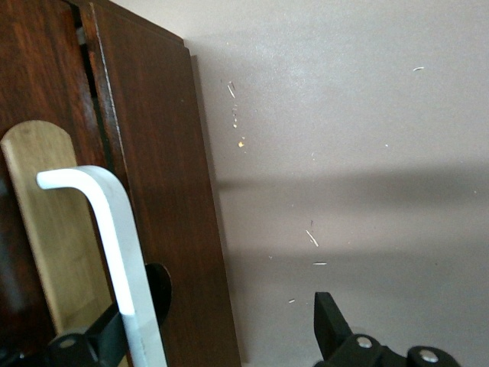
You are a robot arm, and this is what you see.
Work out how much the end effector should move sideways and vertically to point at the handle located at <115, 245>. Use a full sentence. The in-plane displacement between the gripper axis and the handle located at <115, 245> amounts to 0.039 m left and 0.045 m up.
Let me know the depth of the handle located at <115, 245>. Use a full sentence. The range from the camera to the handle located at <115, 245> is 0.112 m.
